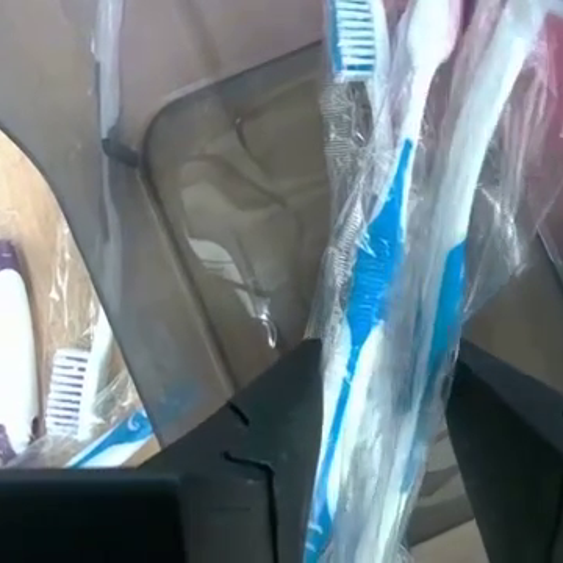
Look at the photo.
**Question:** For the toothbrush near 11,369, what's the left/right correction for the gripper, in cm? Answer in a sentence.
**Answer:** The horizontal offset in the image from the tool tip to the toothbrush near 11,369 is 12.0 centimetres to the left.

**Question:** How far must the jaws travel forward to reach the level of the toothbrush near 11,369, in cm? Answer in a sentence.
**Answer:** Only counting the approach direction, the toothbrush near 11,369 is forward of the fingertip plane by 4.9 centimetres.

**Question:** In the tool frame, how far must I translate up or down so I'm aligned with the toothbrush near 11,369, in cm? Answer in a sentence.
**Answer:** The gripper's vertical error to the toothbrush near 11,369, expressed in its own frame, is 3.1 centimetres down.

